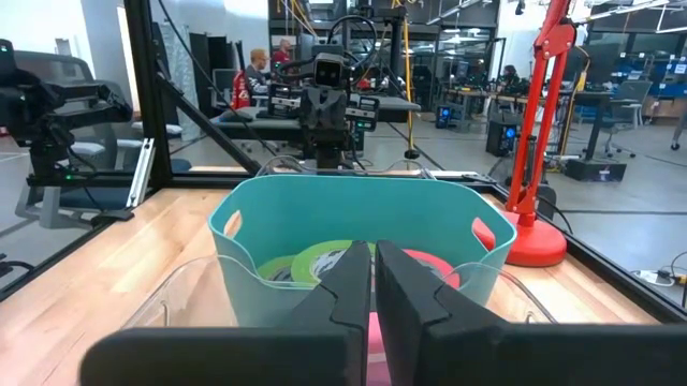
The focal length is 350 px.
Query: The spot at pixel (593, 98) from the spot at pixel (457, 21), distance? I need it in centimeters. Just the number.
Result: 257.6
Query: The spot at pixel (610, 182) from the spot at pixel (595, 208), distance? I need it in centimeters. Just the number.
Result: 110.9
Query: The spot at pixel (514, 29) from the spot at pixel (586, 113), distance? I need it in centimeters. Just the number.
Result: 178.6
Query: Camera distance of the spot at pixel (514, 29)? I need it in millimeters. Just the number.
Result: 5579
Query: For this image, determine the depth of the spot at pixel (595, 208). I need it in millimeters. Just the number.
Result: 3237
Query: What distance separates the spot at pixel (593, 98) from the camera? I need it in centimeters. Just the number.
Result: 410.4
